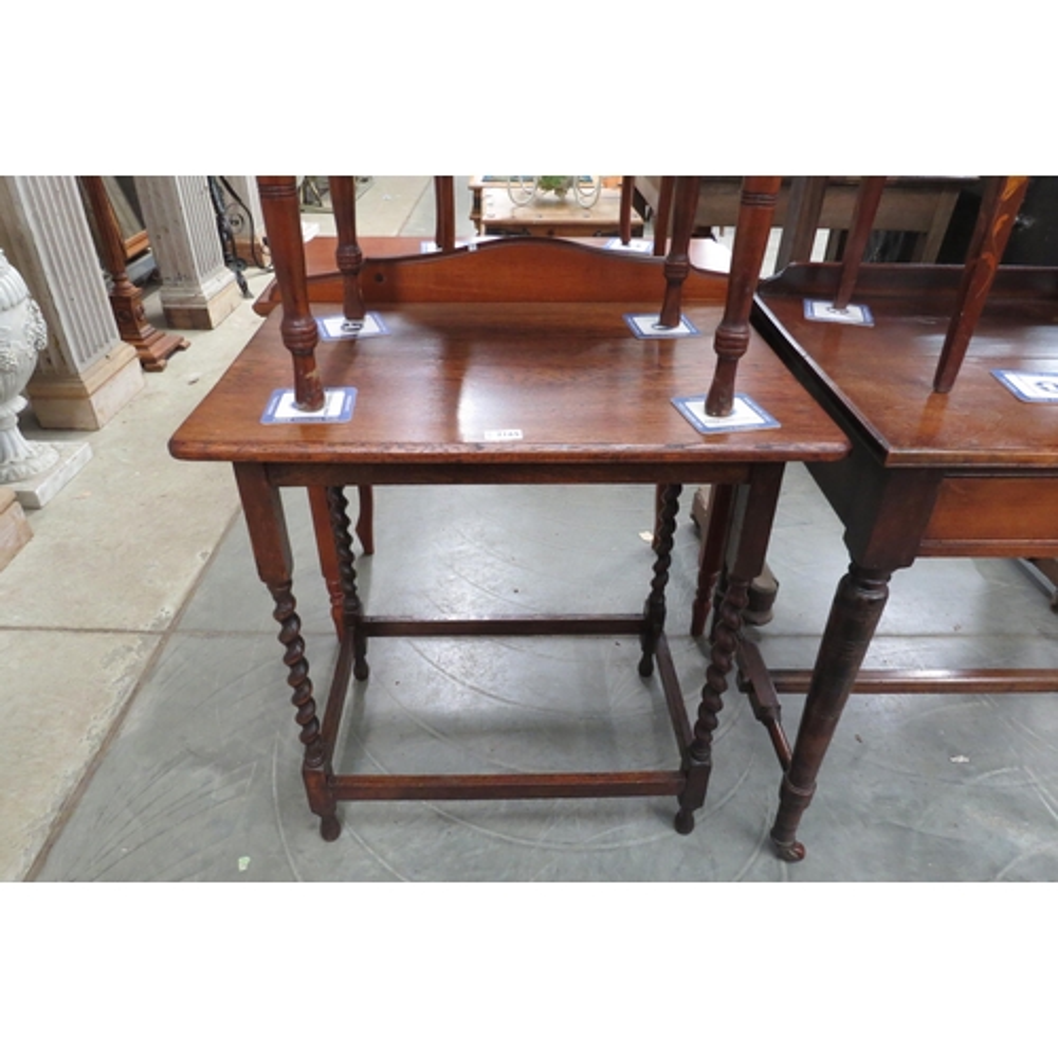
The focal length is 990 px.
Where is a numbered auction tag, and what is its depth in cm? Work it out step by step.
Position in the image: (724, 422)
Edges: (678, 409), (777, 422)
Apparent span = √((777 − 678)² + (422 − 409)²) = 100 px
Real span ≈ 13.0 cm
Depth = focal length × real span / apparent span = 990 × 13.0 / 100 = 128.7 cm
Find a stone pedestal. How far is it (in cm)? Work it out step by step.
Position in the image: (187, 250)
Edges: (166, 176), (210, 329)
Apparent span = √((210 − 166)² + (329 − 176)²) = 159 px
Real span ≈ 58.1 cm
Depth = focal length × real span / apparent span = 990 × 58.1 / 159 = 361.8 cm
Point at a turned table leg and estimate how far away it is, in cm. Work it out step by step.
Position in the image: (290, 633)
Edges: (252, 464), (333, 836)
Apparent span = √((333 − 252)² + (836 − 464)²) = 381 px
Real span ≈ 52.7 cm
Depth = focal length × real span / apparent span = 990 × 52.7 / 381 = 136.9 cm
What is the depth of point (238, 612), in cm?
213.8
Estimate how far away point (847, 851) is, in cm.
166.3
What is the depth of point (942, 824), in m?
1.71
